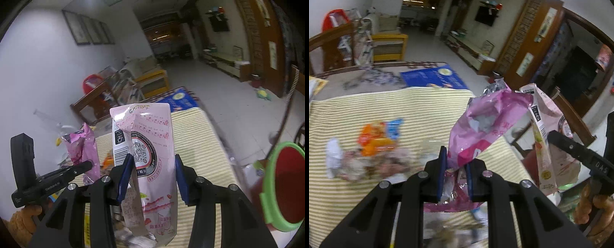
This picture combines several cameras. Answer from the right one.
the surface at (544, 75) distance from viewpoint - 2.30 metres.
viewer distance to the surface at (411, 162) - 0.27 metres.
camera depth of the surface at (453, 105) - 0.45 metres.
